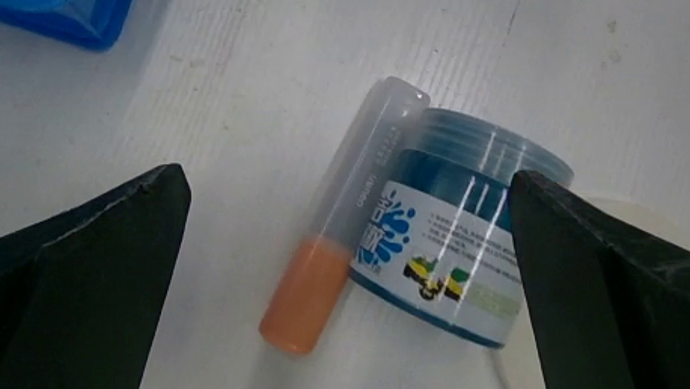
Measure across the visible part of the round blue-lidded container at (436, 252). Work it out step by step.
Physical size ≈ 7.0 cm
Edge pixels: (421, 318), (502, 128)
Size in pixels = √((502 − 421)² + (318 − 128)²) = 207 px
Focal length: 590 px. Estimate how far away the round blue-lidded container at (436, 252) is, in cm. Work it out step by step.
Depth = focal length × physical size / size in pixels = 590 × 7.0 / 207 = 20.0 cm
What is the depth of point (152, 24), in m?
0.24
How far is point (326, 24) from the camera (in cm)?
25.6
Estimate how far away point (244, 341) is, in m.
0.24
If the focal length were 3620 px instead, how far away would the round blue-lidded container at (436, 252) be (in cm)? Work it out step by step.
Depth = focal length × physical size / size in pixels = 3620 × 7.0 / 207 = 122.4 cm
